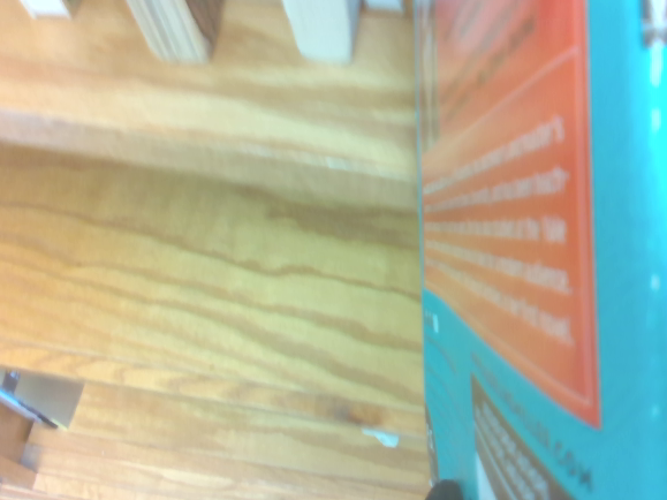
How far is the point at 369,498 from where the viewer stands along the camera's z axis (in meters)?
0.835

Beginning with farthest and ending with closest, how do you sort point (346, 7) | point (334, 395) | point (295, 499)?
point (295, 499), point (334, 395), point (346, 7)

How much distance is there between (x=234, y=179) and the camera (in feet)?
0.720

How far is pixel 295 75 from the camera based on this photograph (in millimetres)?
216

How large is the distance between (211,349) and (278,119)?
342mm

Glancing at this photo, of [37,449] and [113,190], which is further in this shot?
[37,449]

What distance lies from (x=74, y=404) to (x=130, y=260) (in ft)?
1.264

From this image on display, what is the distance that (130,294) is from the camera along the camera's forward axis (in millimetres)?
539

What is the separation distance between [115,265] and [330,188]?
1.227ft

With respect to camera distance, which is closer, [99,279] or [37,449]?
[99,279]

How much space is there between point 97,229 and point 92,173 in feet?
0.174

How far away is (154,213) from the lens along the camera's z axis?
56.8cm

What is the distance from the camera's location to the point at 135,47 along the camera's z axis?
0.218m

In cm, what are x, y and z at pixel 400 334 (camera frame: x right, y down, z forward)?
(5.1, 6.5, 53.6)

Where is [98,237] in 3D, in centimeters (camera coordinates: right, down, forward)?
(-18.7, -1.0, 55.7)

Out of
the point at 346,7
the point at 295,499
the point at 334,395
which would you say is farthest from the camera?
the point at 295,499

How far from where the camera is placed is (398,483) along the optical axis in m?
0.840

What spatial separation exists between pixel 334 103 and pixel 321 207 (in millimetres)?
365

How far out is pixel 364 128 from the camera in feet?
0.689

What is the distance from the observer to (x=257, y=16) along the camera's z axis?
22.5 centimetres

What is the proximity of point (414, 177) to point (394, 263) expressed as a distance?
0.357 meters

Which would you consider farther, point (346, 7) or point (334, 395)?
point (334, 395)

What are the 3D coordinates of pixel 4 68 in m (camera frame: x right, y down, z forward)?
(-0.100, -0.055, 0.212)
